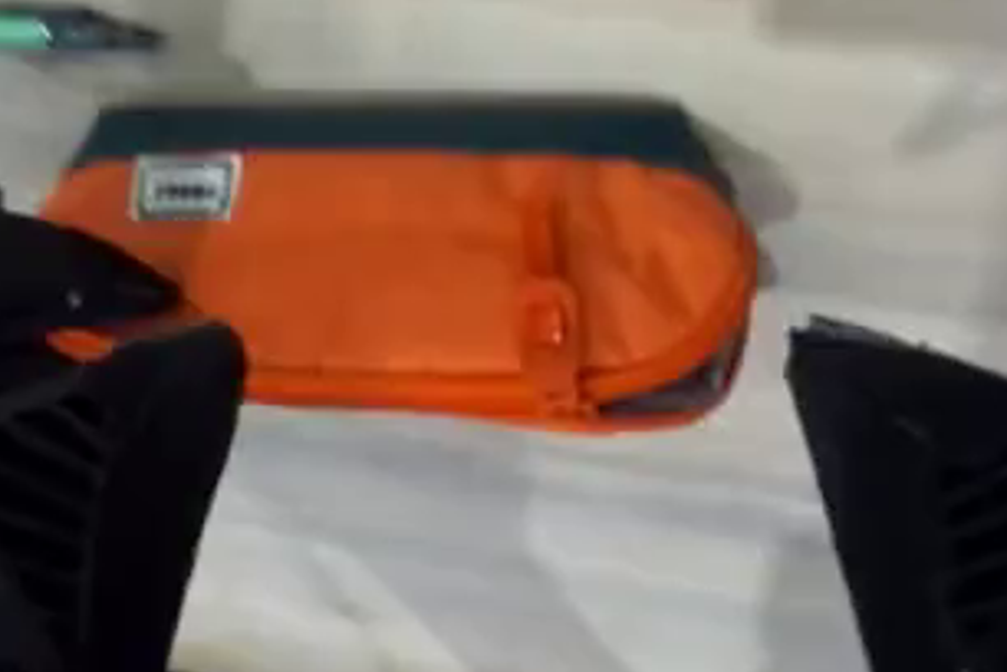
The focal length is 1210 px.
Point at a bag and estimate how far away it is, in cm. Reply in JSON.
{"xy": [475, 258], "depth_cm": 33.9}
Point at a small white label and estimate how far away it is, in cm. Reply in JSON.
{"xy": [182, 182], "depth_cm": 37.5}
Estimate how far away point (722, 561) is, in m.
0.465
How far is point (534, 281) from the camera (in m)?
0.330
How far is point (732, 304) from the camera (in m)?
0.332
